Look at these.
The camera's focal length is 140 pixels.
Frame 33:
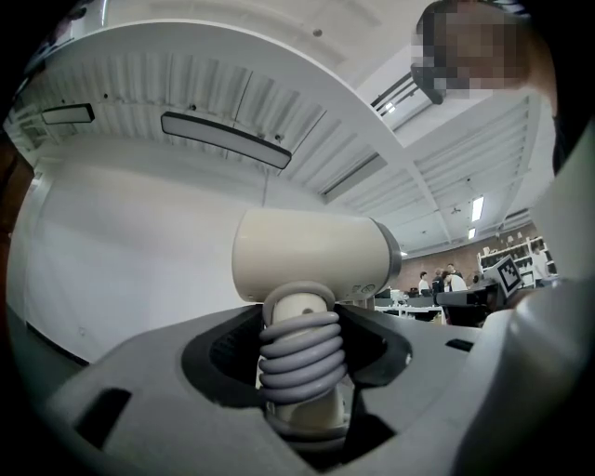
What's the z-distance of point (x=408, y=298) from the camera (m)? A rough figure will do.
Estimated at 3.1 m.

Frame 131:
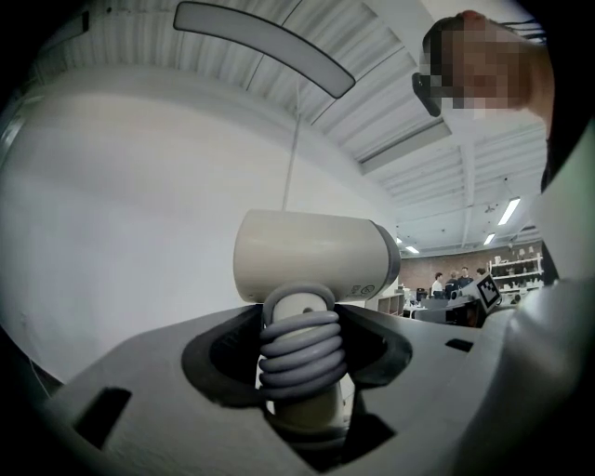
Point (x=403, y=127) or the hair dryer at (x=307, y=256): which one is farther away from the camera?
Point (x=403, y=127) is further.

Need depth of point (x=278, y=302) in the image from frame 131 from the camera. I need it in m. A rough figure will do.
It's about 0.1 m away.

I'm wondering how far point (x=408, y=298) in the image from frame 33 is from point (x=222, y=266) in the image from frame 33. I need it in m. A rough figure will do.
About 4.4 m apart.

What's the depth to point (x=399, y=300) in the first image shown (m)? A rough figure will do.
It's 3.5 m away.

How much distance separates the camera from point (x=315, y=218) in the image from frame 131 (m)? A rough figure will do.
0.1 m, roughly.

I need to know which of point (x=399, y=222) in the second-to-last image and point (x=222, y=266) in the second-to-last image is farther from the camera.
The more distant is point (x=399, y=222) in the second-to-last image.

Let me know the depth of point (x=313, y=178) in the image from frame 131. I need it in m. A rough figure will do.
Estimated at 1.1 m.

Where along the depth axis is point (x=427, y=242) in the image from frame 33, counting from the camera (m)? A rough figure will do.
Roughly 4.4 m from the viewpoint.

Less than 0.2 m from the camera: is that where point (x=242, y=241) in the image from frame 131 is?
Yes.

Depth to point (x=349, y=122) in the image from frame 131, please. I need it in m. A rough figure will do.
It's 1.2 m away.

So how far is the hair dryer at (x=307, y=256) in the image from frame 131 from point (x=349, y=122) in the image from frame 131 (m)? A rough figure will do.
I'd say 1.7 m.

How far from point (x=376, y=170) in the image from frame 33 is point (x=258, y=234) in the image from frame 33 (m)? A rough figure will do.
Just about 1.9 m.

